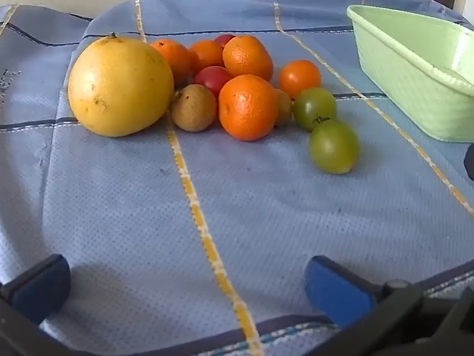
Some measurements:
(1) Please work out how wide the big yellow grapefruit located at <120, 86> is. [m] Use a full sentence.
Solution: The span of the big yellow grapefruit located at <120, 86> from edge to edge is 0.060 metres.
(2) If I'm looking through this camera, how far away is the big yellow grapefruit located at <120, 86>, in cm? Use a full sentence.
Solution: The camera is separated from the big yellow grapefruit located at <120, 86> by 19.4 centimetres.
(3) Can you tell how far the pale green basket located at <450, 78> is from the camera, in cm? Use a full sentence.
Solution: The distance between the lens and the pale green basket located at <450, 78> is 18.2 centimetres.
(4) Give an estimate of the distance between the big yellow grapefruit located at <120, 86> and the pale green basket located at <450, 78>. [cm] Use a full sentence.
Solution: The actual distance between the big yellow grapefruit located at <120, 86> and the pale green basket located at <450, 78> is close to 19.4 centimetres.
